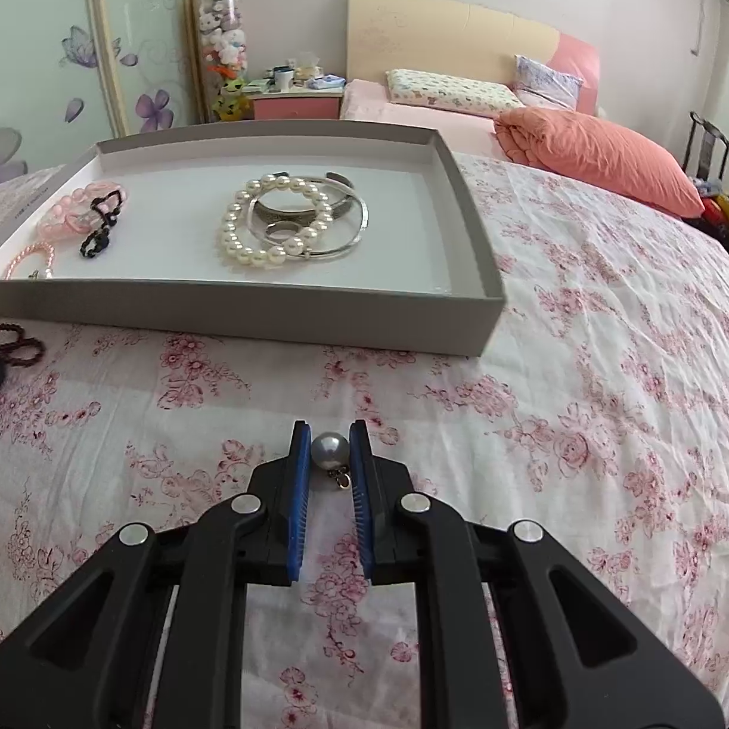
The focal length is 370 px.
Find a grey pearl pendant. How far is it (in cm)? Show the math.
Pixel: (329, 450)
Opposite edges: (329, 431), (329, 471)
Size in the image = 471 - 431 = 40 px
Real size ~ 1.3 cm
Depth = focal length * real size / size in the image = 370 * 1.3 / 40 = 12.0 cm
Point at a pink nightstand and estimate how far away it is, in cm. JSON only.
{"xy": [299, 103], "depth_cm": 153.7}
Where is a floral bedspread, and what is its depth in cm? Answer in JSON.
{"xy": [633, 410], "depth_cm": 13.0}
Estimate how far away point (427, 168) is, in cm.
26.0
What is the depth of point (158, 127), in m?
1.447
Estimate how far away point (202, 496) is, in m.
0.114
